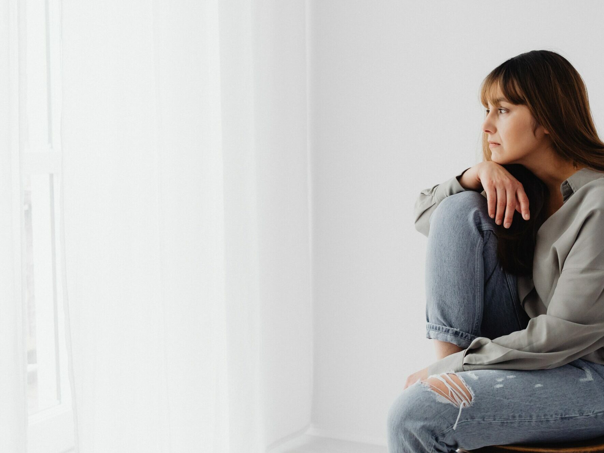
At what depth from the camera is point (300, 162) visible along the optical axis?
7.44ft

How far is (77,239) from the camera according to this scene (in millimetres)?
1384

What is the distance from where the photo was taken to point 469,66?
2081 mm

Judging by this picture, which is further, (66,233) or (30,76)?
(30,76)

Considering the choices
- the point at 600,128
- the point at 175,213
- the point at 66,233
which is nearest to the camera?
the point at 66,233

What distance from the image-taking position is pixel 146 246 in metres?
1.52

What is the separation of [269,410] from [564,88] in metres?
1.44

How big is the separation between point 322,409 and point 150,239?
1.18 meters

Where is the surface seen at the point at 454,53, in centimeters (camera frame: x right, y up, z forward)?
(51, 57, 210)

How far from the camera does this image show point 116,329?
4.72 ft

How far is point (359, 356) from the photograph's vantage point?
2327 millimetres

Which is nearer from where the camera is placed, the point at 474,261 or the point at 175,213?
the point at 474,261

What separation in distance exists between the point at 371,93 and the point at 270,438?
4.07 feet

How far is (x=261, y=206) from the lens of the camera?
6.76 ft

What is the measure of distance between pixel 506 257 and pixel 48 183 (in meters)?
1.45

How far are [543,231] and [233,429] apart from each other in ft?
3.73

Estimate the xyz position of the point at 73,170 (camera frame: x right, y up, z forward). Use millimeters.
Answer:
(-488, 120, 1385)

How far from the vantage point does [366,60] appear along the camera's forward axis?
2258mm

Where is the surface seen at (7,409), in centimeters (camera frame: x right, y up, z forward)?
(-53, -33, 118)

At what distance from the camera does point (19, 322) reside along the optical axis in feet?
4.10

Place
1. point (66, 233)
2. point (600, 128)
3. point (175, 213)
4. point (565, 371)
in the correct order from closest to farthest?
point (565, 371), point (66, 233), point (175, 213), point (600, 128)

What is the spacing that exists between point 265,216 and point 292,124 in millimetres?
352

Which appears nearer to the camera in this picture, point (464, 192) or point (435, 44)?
point (464, 192)
